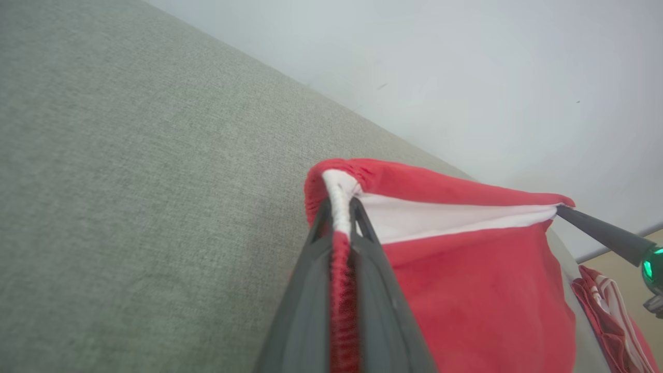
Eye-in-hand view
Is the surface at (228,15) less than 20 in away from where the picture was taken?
yes
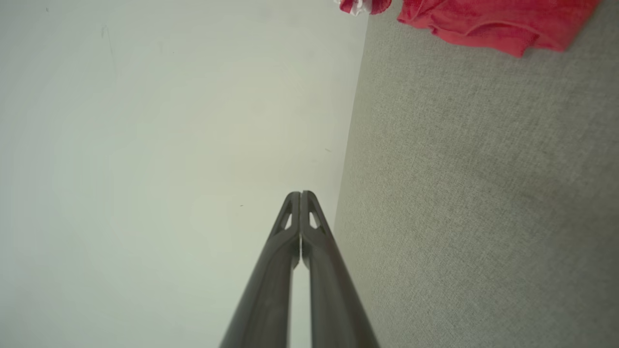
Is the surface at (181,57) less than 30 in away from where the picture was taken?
yes
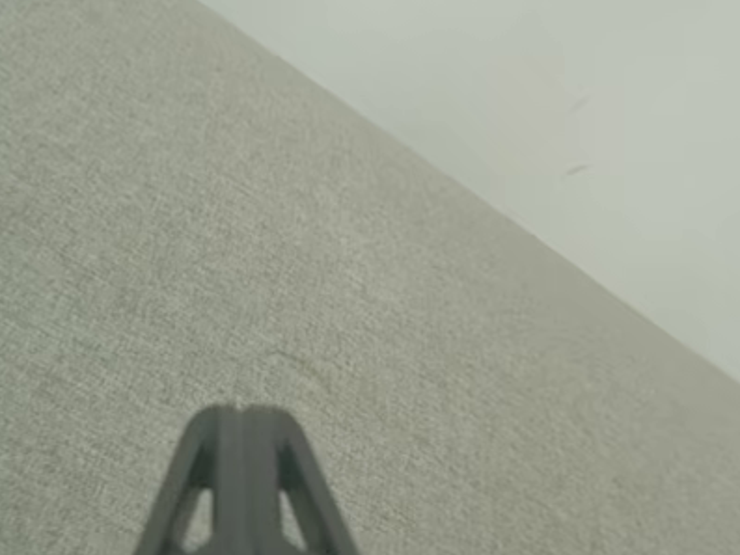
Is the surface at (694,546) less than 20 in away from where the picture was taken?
yes
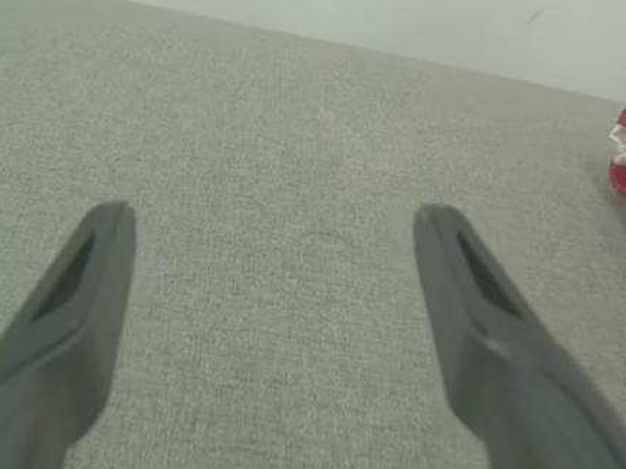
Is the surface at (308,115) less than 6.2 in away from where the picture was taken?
no
